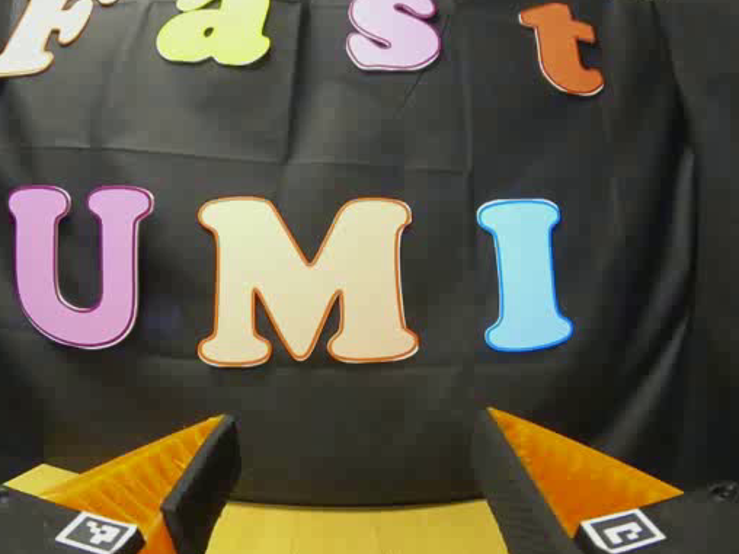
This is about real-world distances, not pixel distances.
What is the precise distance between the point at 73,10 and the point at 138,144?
0.420 m

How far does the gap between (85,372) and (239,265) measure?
13.84 inches

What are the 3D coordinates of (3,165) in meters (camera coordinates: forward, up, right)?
(0.634, 0.207, -0.668)

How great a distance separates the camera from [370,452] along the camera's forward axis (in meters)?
0.711

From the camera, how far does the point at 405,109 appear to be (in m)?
0.735

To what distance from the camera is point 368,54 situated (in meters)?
0.750

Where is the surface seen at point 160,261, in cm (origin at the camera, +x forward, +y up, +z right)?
(67.2, 2.2, -32.3)

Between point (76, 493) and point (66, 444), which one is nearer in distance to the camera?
point (76, 493)

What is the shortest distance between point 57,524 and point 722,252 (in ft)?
3.115

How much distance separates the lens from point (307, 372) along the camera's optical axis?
2.285 feet

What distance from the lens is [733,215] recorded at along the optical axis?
0.655 metres

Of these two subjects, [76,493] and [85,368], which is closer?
[76,493]

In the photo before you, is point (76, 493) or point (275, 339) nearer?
point (76, 493)

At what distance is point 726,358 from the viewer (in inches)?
25.98

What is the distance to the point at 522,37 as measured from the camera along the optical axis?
76.5 cm

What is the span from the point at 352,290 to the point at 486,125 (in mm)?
394

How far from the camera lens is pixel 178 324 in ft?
2.221

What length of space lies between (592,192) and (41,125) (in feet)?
3.302

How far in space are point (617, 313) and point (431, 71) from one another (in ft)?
1.938

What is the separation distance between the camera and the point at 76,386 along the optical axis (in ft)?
2.192

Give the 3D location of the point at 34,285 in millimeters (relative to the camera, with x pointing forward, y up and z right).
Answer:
(649, -36, -569)
